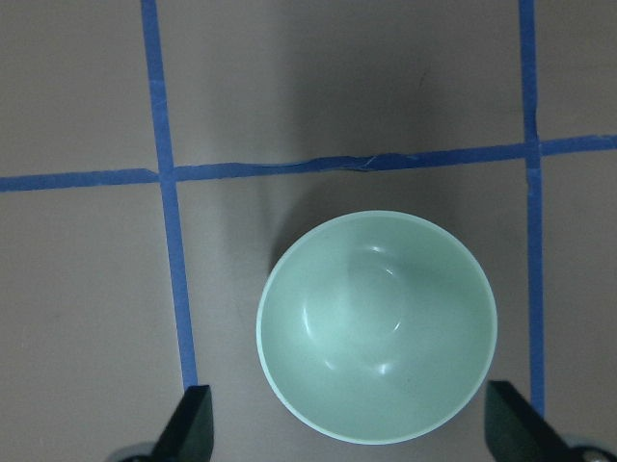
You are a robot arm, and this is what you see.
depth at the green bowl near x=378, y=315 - 30.1 centimetres
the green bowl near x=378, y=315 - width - 13.4 centimetres
